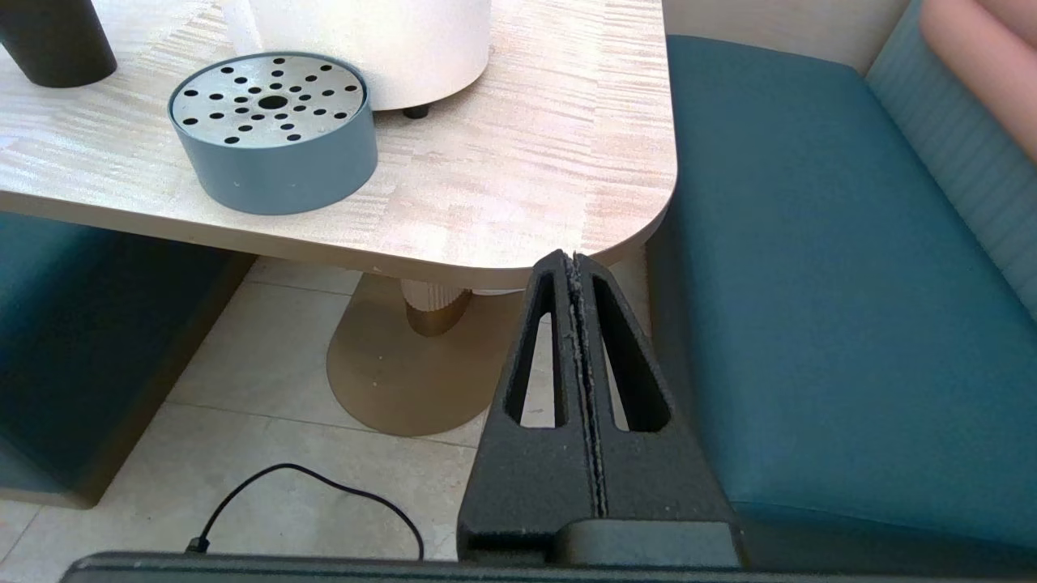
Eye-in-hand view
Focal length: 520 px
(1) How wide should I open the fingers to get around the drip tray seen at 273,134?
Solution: 0.112 metres
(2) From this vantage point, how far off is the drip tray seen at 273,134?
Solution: 0.306 metres
